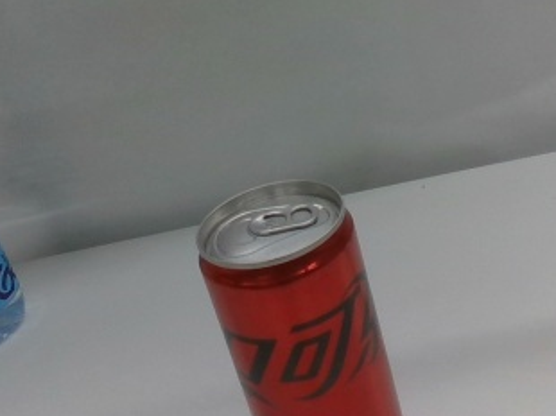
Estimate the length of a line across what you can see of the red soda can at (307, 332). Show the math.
Physical size ~ 5.3 cm
Opposite edges: (230, 352), (376, 315)
Size in the image = sqrt((376 - 230)**2 + (352 - 315)**2) = 151 px
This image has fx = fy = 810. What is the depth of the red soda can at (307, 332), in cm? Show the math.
Depth = focal length * physical size / size in the image = 810 * 5.3 / 151 = 28.4 cm
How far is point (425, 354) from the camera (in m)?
0.42
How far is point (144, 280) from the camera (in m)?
0.56
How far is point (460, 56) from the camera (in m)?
0.59
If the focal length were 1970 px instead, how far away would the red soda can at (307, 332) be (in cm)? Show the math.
Depth = focal length * physical size / size in the image = 1970 * 5.3 / 151 = 69.1 cm
